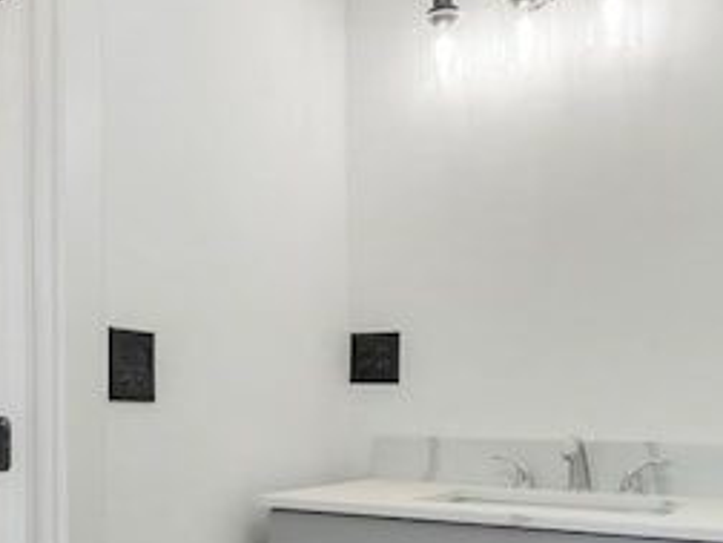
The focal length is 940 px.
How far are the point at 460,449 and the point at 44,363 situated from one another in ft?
3.81

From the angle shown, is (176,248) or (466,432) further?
(466,432)

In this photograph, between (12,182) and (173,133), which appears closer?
(12,182)

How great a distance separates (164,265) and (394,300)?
805mm

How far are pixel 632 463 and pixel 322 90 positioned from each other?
1.12 m

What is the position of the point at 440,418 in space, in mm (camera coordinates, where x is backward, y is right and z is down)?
(-2334, 183, 356)

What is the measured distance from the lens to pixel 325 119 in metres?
2.43

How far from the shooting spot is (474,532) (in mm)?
1696

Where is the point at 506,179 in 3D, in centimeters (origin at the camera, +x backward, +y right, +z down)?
(-235, 32, -20)

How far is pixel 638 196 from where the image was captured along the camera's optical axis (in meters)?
2.23

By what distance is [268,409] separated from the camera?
2.07m

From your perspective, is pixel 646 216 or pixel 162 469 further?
pixel 646 216

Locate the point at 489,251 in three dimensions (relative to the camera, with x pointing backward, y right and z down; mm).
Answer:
(-2348, 285, -39)

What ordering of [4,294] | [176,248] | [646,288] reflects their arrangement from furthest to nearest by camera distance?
[646,288]
[176,248]
[4,294]

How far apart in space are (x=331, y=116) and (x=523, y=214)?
0.53 meters

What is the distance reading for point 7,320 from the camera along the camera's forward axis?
4.78ft

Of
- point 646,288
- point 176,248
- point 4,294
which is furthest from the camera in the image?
point 646,288

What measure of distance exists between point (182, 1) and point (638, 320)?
46.0 inches

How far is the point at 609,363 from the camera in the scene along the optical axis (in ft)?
7.23

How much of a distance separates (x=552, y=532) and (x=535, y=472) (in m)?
0.57

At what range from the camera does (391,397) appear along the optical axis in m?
2.39

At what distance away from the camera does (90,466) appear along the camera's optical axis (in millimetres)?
1471

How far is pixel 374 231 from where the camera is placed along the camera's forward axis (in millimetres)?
2464
